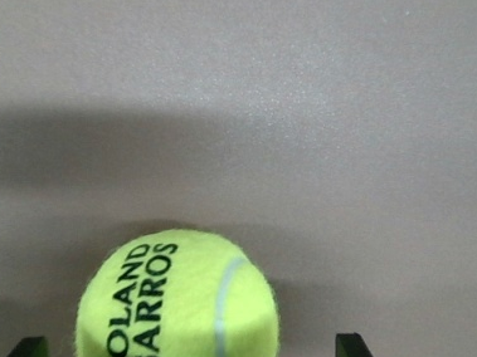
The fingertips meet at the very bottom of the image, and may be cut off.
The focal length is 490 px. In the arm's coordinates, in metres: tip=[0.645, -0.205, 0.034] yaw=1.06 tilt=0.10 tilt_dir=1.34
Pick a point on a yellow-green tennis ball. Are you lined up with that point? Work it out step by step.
Yellow-green tennis ball: at (176, 337)
Spot straight below the gripper: (193, 347)
Offset right in the picture ≈ -0.005 m
Offset up in the picture ≈ 0.015 m
Picture right, in the arm's axes = (cos(yaw), sin(yaw)) = (cos(1.06), sin(1.06)) = (0.489, 0.872)
Picture up, in the arm's axes = (-sin(yaw), cos(yaw)) = (-0.872, 0.489)
Move = offset right × picture right + offset up × picture up = -0.005 × (0.489, 0.872) + 0.015 × (-0.872, 0.489) = (-0.016, 0.003) m
Target = tip + move = (0.645, -0.205) + (-0.016, 0.003) = (0.629, -0.202) m
Length of the move = √((-0.016)² + 0.003²) = 0.016 m
Lined up (within 0.02 m)? 0.016 < 0.02, so yes
